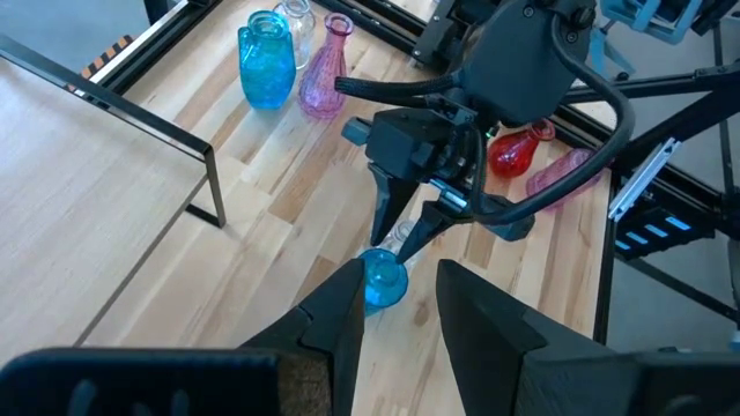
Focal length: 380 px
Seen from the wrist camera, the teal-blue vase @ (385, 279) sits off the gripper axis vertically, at 14.0 centimeters down.
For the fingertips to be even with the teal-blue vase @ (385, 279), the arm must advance 24.0 centimeters.
